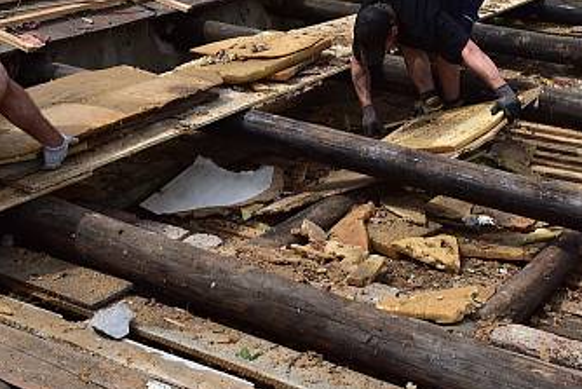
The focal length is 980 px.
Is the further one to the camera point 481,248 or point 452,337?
point 481,248

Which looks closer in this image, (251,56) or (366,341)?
(366,341)

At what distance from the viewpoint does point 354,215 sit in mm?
4759

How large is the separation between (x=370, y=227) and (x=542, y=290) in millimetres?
976

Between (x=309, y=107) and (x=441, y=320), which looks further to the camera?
(x=309, y=107)

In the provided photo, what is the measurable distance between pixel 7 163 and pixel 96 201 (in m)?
0.54

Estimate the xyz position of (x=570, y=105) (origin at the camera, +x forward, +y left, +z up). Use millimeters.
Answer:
(5310, -1529, 486)

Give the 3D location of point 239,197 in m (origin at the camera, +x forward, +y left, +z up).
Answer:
(5.05, 0.26, -0.02)

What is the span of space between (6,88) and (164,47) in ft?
9.23

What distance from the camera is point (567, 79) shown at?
6.82 m

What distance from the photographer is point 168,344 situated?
11.5 feet

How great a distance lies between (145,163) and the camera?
534cm

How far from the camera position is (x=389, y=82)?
6138 millimetres

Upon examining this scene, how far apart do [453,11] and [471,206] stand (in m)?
1.31

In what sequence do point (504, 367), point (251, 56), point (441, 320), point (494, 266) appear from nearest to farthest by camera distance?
point (504, 367), point (441, 320), point (494, 266), point (251, 56)

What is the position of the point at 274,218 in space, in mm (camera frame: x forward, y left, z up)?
(4873, 80, -120)

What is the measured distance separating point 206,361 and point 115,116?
5.93 ft

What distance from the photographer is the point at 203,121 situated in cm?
510

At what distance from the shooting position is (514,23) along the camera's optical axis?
7.95m

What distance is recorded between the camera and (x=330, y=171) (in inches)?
214

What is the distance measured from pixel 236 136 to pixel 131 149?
0.70m

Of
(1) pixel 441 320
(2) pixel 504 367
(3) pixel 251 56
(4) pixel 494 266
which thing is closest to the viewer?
(2) pixel 504 367

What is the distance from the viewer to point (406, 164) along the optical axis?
464 centimetres
